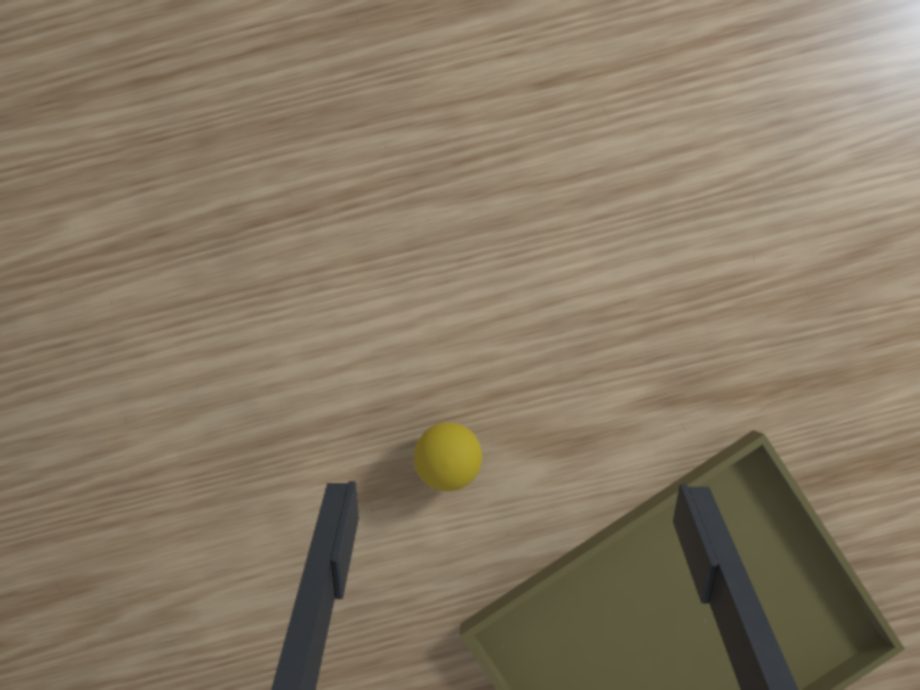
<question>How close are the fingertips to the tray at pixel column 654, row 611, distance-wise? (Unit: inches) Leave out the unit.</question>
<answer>14.8</answer>
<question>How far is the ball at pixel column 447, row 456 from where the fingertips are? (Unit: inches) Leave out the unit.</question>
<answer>11.2</answer>
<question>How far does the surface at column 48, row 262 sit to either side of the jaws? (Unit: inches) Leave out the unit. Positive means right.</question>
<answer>-11.1</answer>
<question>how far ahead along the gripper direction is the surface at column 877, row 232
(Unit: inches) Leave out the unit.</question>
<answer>13.3</answer>
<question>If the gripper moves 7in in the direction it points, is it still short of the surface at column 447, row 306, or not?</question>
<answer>Yes</answer>
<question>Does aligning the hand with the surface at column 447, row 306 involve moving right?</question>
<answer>No</answer>
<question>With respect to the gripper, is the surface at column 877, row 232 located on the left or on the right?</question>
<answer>right</answer>
